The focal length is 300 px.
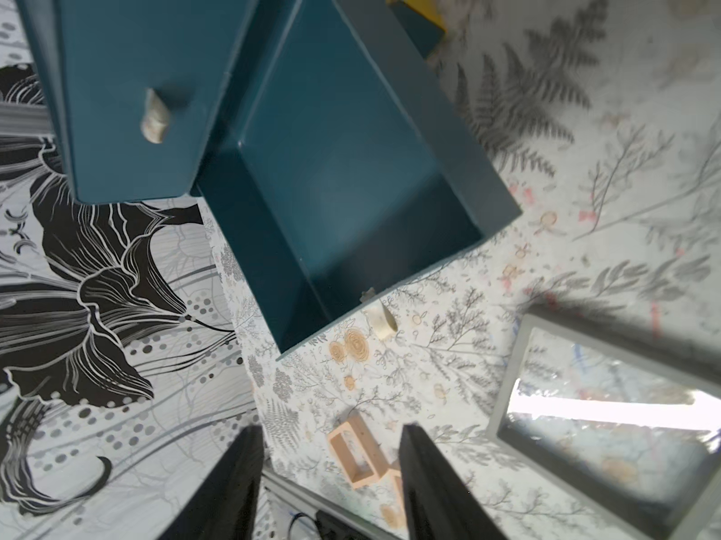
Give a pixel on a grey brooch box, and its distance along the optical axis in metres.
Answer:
(623, 420), 0.213 metres

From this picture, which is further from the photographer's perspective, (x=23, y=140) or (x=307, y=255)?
(x=23, y=140)

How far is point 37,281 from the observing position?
0.455 metres

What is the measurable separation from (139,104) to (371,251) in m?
0.164

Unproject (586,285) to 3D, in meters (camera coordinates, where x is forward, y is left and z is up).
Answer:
(0.210, -0.144, -0.009)

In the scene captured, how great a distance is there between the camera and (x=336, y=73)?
0.670ft

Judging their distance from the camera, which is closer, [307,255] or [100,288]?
[307,255]

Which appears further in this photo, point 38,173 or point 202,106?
point 38,173

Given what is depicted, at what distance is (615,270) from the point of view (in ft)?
0.655

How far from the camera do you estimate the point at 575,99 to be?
19.4cm

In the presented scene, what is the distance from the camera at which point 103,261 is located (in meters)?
0.525

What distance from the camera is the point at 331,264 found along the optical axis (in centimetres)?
26.0

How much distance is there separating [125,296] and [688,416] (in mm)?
731

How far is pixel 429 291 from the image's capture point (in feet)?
0.937

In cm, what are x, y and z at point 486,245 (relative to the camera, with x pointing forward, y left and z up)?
(24.5, -9.6, 1.8)

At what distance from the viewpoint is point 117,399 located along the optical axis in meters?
0.507

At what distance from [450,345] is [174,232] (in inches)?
24.11

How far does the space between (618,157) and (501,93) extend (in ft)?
0.260
